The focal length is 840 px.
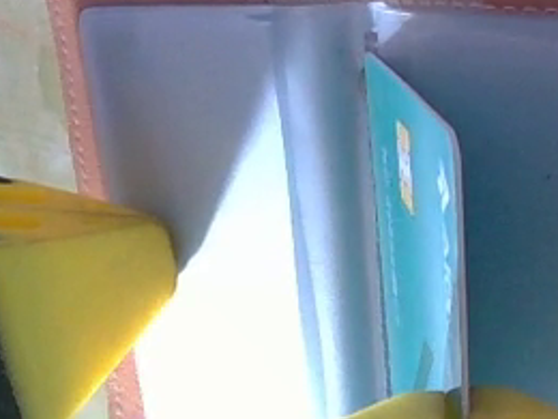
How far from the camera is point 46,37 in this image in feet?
0.641

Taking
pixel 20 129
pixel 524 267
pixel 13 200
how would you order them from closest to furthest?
pixel 524 267, pixel 13 200, pixel 20 129

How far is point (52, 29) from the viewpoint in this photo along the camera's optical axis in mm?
192

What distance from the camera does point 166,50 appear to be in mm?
156

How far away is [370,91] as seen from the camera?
13.0cm

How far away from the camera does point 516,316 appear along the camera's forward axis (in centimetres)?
12.1

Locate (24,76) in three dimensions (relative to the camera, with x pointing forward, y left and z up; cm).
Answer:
(20.6, 5.8, 3.2)

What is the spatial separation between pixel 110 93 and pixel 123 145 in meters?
0.010

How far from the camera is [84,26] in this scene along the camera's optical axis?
0.171 m

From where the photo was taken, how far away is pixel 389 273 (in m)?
0.137

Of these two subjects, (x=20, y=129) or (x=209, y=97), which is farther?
(x=20, y=129)

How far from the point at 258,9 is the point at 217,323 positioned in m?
0.063

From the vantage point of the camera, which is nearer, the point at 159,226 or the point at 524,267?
the point at 524,267

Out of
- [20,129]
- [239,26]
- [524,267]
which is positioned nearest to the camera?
[524,267]

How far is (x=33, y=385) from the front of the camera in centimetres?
14.4

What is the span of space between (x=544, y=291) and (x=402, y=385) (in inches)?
1.24

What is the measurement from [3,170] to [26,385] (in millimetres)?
95

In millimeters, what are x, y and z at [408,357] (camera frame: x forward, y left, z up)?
(132, -20, -23)

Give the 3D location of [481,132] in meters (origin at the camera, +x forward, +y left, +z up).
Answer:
(0.116, -0.029, 0.011)

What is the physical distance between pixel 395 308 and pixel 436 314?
0.023m

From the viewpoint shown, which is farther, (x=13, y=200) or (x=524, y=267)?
(x=13, y=200)

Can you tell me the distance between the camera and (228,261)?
161 mm

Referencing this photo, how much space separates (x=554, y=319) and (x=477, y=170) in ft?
0.078
